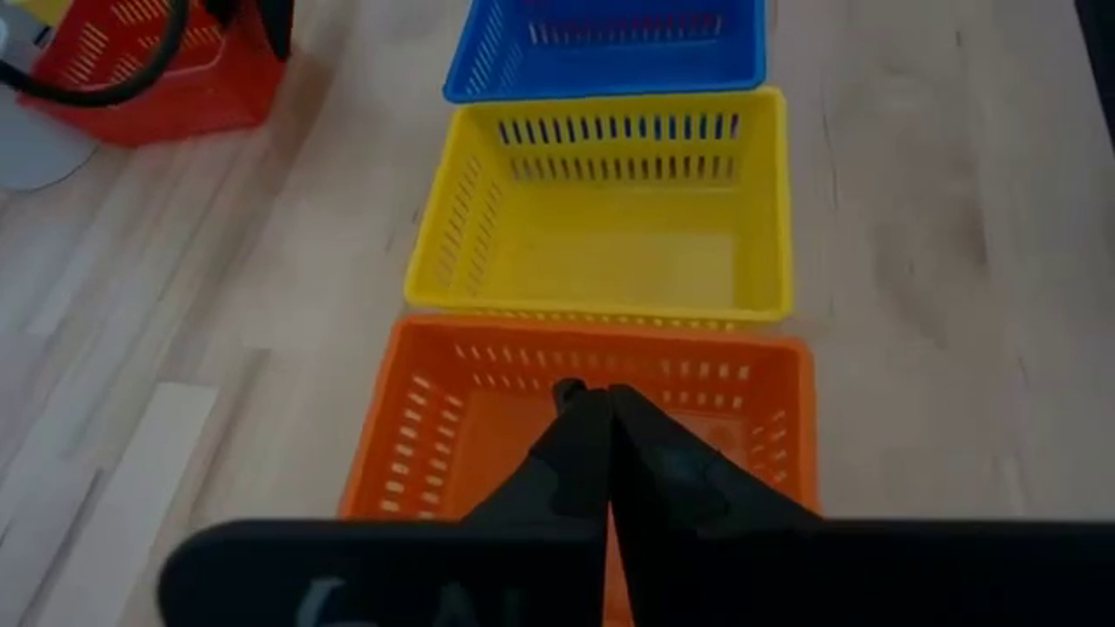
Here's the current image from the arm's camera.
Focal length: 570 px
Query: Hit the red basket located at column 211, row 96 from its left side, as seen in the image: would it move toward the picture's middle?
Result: yes
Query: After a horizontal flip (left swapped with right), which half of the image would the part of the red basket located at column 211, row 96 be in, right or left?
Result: right
